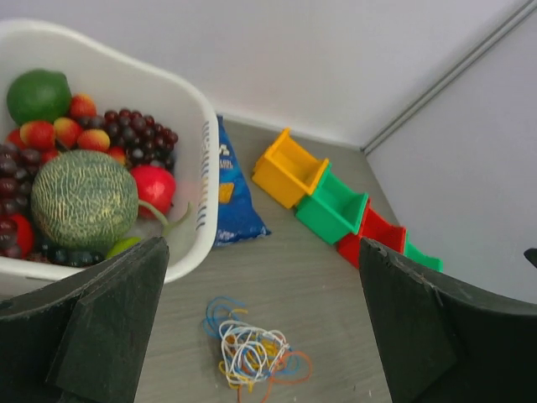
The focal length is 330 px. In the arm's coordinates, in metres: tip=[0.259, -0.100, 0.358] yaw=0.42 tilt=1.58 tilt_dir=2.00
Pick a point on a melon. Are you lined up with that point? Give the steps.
Melon: at (85, 193)
Spot straight below the gripper: (111, 387)
Gap right in the image ~ -0.097 m
Gap up in the image ~ 0.157 m
Image right, in the arm's axes = (cos(yaw), sin(yaw)) = (cos(0.42), sin(0.42)) = (0.913, 0.408)
Image up, in the arm's axes = (-sin(yaw), cos(yaw)) = (-0.408, 0.913)
Move = gap right * image right + gap up * image up = -0.097 * (0.913, 0.408) + 0.157 * (-0.408, 0.913) = (-0.153, 0.104) m
Goal = tip + move = (0.259, -0.100) + (-0.153, 0.104) = (0.106, 0.004) m
Length of the move = sqrt((-0.153)**2 + 0.104**2) = 0.185 m
Lined up (within 0.02 m)? 0.185 >= 0.02, so no
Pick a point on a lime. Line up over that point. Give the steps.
Lime: at (39, 92)
Spot straight below the gripper: (111, 387)
Gap right in the image ~ -0.198 m
Gap up in the image ~ 0.302 m
Image right, in the arm's axes = (cos(yaw), sin(yaw)) = (cos(0.42), sin(0.42)) = (0.913, 0.408)
Image up, in the arm's axes = (-sin(yaw), cos(yaw)) = (-0.408, 0.913)
Move = gap right * image right + gap up * image up = -0.198 * (0.913, 0.408) + 0.302 * (-0.408, 0.913) = (-0.304, 0.195) m
Goal = tip + move = (0.259, -0.100) + (-0.304, 0.195) = (-0.045, 0.095) m
Length of the move = sqrt((-0.304)**2 + 0.195**2) = 0.361 m
Lined up already (within 0.02 m)? 0.361 >= 0.02, so no
